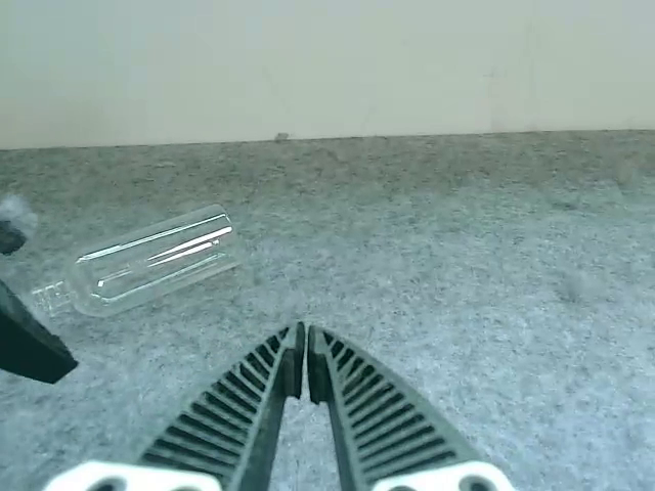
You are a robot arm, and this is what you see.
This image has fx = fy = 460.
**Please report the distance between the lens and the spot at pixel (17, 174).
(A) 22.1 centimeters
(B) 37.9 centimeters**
B

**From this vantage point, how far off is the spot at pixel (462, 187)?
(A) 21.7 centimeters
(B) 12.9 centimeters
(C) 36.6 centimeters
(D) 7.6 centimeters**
C

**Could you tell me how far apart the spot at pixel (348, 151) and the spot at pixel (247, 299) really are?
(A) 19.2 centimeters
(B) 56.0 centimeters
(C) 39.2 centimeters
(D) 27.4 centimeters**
A

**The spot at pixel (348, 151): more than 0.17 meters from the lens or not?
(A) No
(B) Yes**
B

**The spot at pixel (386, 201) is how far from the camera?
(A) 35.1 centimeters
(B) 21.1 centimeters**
A

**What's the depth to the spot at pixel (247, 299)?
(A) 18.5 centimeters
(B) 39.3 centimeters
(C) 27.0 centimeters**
C

